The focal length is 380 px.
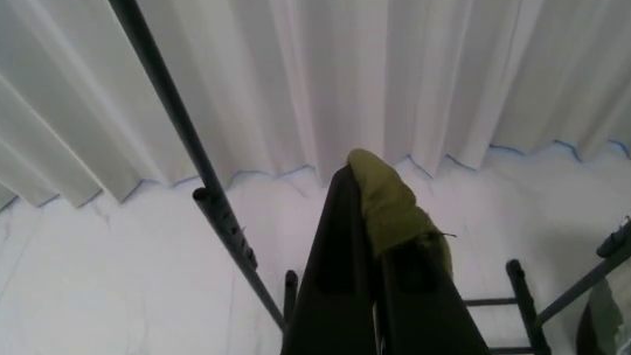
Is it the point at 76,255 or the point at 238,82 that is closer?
the point at 238,82

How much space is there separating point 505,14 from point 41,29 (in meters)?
1.23

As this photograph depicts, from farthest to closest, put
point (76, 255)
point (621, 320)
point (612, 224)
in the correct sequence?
point (76, 255), point (612, 224), point (621, 320)

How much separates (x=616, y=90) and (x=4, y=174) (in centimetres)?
212.7

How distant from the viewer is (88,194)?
4.906ft

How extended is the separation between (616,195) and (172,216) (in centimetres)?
163.1

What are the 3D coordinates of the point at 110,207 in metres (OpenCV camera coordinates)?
(-0.794, 0.117, 1.490)

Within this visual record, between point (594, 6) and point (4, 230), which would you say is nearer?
point (594, 6)

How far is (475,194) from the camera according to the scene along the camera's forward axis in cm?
137.0

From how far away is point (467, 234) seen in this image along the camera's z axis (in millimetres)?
1280

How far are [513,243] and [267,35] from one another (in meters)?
1.03

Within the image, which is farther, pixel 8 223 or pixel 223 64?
pixel 8 223

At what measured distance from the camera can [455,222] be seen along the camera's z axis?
131.0cm

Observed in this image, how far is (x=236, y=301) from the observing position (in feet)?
3.98

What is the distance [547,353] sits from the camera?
3.297 feet

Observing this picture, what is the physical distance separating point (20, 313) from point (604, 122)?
2.09 metres

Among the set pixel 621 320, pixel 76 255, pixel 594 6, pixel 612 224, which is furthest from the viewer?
pixel 76 255

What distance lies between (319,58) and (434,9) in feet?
1.08

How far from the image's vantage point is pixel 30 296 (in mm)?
1297

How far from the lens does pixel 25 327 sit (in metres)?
1.24

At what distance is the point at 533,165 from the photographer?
1.42 meters

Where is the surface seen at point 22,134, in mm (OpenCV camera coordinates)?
(-945, -138, 1249)

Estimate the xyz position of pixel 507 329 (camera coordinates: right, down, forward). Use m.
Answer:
(0.570, 0.452, 1.079)
